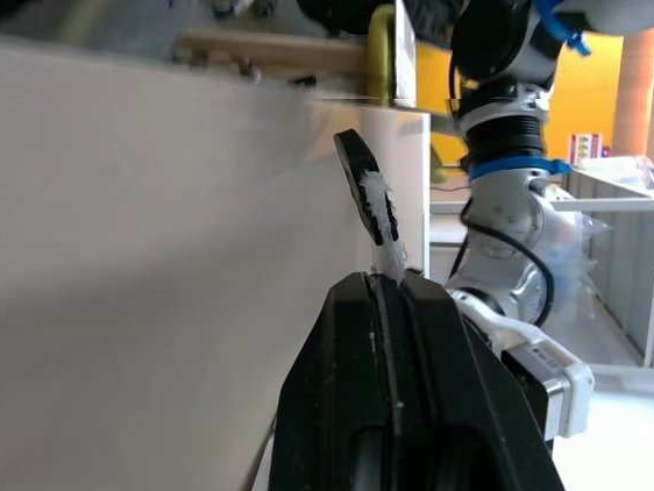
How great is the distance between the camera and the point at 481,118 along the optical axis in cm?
32.9

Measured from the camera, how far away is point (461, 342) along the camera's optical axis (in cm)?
6.7

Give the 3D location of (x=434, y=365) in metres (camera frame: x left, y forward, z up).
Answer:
(-0.015, 0.062, -0.017)

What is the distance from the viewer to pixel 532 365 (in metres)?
0.221

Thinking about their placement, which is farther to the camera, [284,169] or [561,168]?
[561,168]

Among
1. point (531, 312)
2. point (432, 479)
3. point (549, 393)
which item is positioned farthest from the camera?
point (531, 312)

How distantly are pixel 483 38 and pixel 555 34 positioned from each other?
0.047m

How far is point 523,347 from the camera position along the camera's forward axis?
0.238m

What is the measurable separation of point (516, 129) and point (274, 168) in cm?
20.1

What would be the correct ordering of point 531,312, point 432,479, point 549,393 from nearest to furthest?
point 432,479 → point 549,393 → point 531,312

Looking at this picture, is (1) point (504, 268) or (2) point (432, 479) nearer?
(2) point (432, 479)

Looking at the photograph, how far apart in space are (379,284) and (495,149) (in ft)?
0.900

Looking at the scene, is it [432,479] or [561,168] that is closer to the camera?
[432,479]

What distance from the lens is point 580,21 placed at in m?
0.284

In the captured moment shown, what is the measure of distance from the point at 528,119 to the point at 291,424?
0.318 metres

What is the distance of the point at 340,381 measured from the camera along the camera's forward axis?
61 mm

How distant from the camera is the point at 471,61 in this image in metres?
0.325

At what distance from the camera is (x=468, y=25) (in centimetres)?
32.3

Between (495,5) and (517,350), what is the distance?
0.758 feet

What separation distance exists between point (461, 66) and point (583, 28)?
0.268 ft

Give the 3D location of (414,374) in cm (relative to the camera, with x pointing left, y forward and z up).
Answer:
(-1.2, 6.4, -1.8)

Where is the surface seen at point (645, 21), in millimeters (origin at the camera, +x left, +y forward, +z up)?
(-190, 263, 134)

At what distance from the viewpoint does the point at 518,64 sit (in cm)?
31.2
